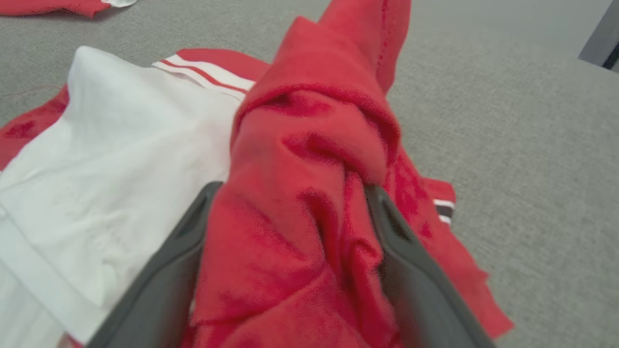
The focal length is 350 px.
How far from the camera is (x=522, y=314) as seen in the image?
11.8cm

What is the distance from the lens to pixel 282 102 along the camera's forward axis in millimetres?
96

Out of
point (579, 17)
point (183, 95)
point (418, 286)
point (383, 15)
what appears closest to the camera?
point (418, 286)

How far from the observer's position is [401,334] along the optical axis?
0.076 meters

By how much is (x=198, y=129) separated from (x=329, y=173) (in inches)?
2.42

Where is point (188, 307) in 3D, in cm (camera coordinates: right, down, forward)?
(-2.8, 3.1, 7.7)

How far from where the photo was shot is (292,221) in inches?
3.13

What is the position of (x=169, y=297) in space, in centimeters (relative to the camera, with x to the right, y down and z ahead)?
(-2.9, 2.5, 6.9)

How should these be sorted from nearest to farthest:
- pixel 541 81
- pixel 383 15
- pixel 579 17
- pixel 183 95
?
1. pixel 383 15
2. pixel 183 95
3. pixel 541 81
4. pixel 579 17

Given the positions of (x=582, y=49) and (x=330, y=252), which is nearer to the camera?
(x=330, y=252)

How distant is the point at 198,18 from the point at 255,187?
0.757 feet

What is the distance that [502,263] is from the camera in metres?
0.130

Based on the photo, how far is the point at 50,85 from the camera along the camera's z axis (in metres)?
0.200

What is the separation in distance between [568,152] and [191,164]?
0.181 metres

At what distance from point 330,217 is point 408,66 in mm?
173

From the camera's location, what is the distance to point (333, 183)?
85mm

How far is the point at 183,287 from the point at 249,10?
0.258m

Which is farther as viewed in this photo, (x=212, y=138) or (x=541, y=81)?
(x=541, y=81)

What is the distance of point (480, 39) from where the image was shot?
0.268 metres

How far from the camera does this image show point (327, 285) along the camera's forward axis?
81 millimetres

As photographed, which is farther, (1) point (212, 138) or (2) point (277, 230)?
(1) point (212, 138)

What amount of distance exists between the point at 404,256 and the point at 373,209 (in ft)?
0.057

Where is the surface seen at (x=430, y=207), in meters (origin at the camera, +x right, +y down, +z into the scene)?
(0.043, 0.012, 0.124)
